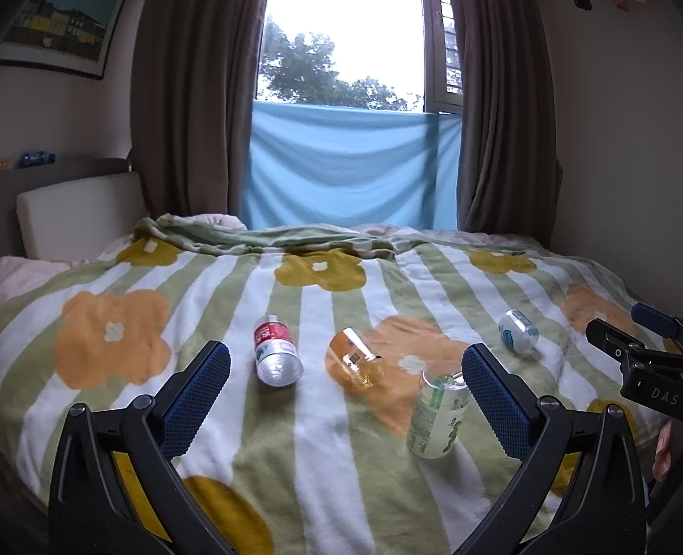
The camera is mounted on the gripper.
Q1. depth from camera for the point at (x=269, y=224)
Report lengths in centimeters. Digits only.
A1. 127.3

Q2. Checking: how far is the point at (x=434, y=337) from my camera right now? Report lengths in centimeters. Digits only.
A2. 49.8

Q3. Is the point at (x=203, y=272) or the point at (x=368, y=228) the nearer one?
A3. point at (x=203, y=272)

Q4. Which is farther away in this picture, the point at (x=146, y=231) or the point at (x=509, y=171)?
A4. point at (x=509, y=171)

